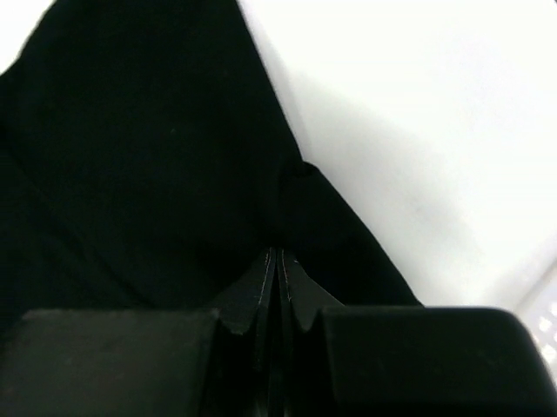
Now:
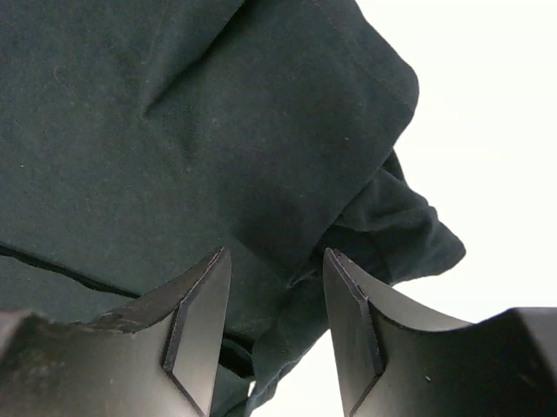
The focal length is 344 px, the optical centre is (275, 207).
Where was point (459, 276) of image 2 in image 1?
out of view
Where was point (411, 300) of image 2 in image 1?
on the gripper
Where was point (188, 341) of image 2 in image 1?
on the gripper
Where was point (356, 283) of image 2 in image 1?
on the gripper
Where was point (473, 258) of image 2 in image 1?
out of view
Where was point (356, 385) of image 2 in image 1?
on the gripper
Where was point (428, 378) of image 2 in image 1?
on the gripper
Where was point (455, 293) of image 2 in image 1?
out of view
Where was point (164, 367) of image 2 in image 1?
on the gripper
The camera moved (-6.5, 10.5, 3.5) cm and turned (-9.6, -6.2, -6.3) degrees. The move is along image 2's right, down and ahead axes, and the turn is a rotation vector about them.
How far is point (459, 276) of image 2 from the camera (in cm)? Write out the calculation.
Same point in image 1: out of view, so can't triangulate
Depth ≈ 21.5 cm
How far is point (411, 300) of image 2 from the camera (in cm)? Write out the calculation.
Same point in image 1: it moves with the camera, so can't triangulate
Depth ≈ 8.7 cm
